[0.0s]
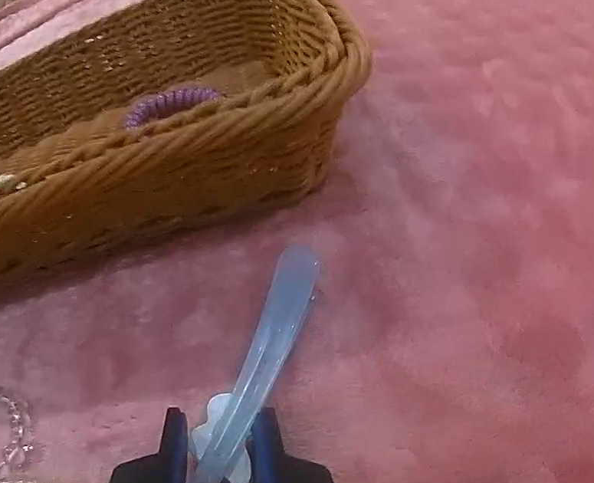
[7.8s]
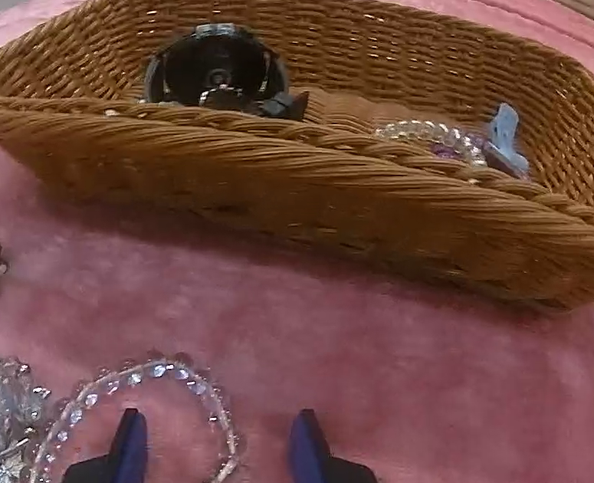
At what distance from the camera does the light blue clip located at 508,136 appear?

Maybe 21.7 cm.

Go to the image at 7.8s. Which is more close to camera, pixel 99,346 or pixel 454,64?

Pixel 99,346 is in front.

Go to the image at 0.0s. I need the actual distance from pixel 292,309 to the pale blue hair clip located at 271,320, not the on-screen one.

Estimated: 0.7 cm.

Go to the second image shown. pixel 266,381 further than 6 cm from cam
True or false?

True

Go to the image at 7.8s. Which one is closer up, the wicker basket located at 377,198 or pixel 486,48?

The nearer one is the wicker basket located at 377,198.

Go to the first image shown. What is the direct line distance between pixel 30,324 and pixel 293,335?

I get 11.5 cm.

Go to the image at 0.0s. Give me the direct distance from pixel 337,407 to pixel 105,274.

I'd say 11.2 cm.

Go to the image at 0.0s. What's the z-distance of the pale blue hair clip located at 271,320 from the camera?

The pale blue hair clip located at 271,320 sits about 14.0 cm away.

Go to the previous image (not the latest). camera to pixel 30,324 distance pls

Close to 17.3 cm.

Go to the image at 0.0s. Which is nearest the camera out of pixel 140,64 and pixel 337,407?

Pixel 337,407 is the nearer one.

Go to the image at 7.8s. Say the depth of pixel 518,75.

Roughly 24.8 cm from the viewpoint.

